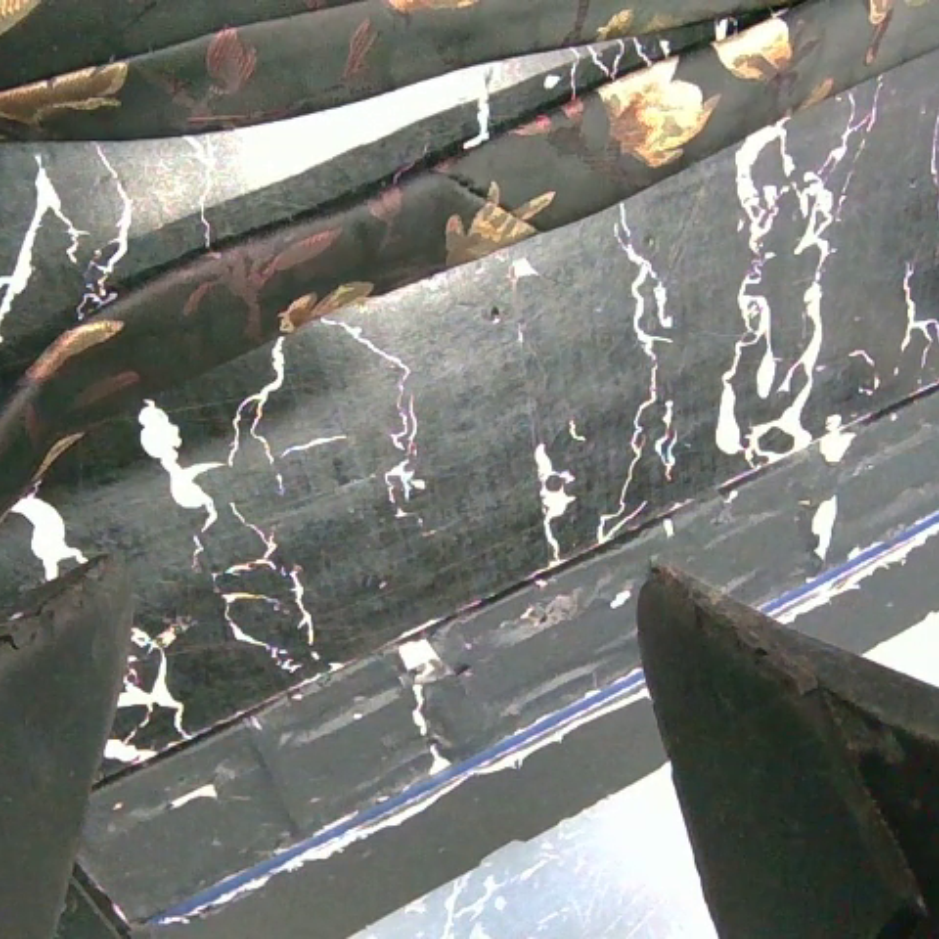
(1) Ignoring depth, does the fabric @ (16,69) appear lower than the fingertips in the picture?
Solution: No.
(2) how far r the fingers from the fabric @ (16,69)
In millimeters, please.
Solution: 105 millimetres.
